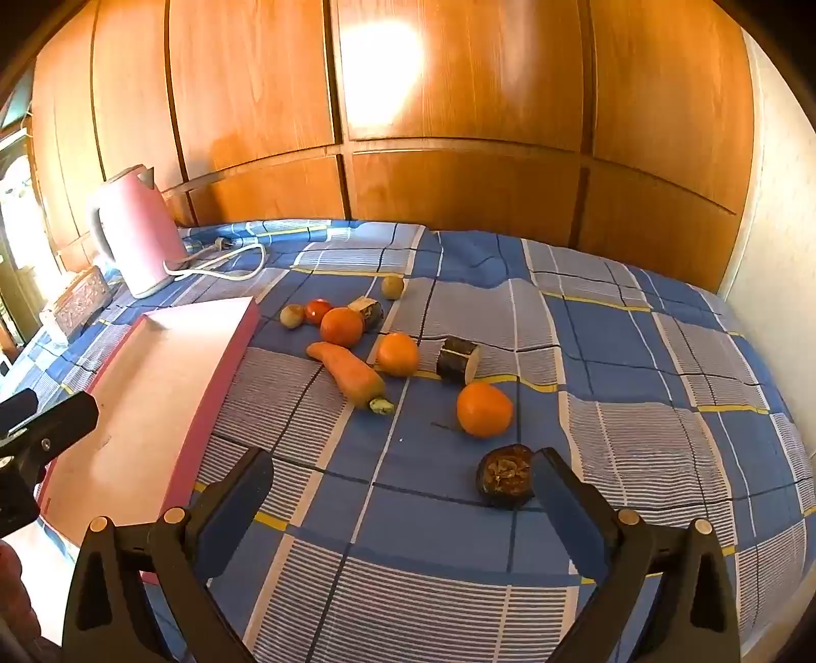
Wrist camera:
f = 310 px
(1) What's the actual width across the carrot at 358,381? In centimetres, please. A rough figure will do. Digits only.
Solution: 3
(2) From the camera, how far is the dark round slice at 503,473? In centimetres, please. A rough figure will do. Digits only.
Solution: 17
